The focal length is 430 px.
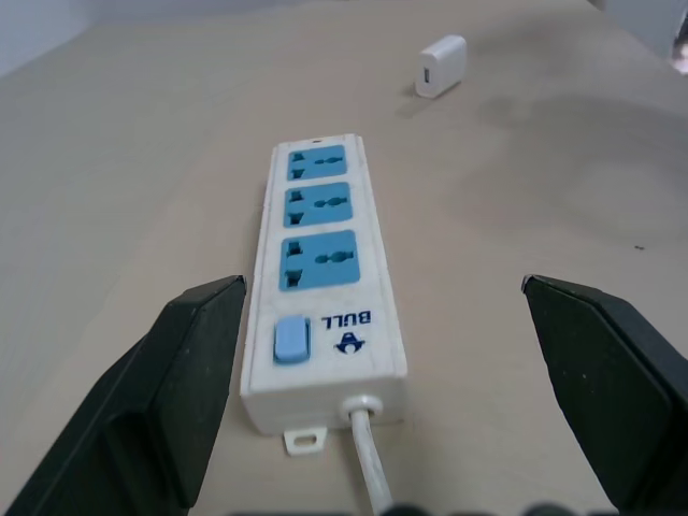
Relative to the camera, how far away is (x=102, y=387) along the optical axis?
0.062 metres

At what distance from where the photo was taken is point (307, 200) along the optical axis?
0.682ft

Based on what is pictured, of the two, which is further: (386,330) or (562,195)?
(562,195)

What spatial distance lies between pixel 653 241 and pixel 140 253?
27.5 cm

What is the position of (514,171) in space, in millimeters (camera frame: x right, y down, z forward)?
(103, -54, 256)

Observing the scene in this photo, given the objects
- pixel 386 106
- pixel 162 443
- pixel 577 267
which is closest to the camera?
pixel 162 443

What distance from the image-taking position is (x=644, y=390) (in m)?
0.062

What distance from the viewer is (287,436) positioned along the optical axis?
15.3cm

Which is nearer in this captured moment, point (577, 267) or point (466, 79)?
point (577, 267)

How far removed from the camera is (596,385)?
7.4cm

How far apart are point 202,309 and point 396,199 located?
0.192 m

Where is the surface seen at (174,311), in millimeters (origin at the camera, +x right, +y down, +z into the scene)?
(-30, 9, 76)

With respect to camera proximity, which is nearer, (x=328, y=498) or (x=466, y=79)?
(x=328, y=498)

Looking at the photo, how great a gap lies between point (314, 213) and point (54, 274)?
0.168 meters

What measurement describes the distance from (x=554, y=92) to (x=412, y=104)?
108mm

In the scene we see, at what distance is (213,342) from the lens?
80mm

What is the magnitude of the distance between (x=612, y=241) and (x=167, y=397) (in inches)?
8.40

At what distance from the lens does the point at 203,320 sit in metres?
0.076

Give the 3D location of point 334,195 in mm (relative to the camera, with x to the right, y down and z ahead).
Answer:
(-4, -32, 208)

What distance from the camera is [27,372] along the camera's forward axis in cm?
19.8

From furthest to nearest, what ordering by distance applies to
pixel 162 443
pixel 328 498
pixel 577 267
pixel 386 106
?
pixel 386 106 > pixel 577 267 > pixel 328 498 > pixel 162 443

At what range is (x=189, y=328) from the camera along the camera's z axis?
7.1cm

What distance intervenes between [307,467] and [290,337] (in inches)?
1.89
